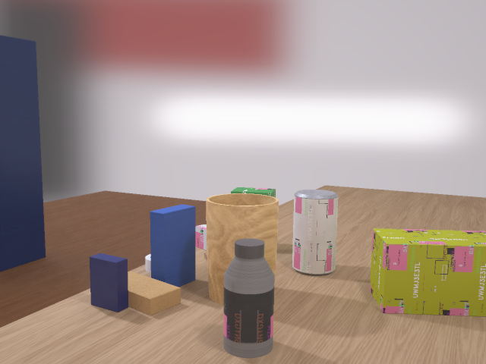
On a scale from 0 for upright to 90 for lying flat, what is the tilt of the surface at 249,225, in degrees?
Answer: about 1 degree
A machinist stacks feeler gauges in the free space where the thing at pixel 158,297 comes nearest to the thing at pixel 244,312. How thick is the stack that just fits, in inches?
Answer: about 4.3 in
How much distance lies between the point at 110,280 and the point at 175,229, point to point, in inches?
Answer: about 4.4 in
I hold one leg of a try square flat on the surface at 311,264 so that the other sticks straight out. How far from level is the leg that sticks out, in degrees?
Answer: about 0 degrees
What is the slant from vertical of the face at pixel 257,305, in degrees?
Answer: about 0 degrees
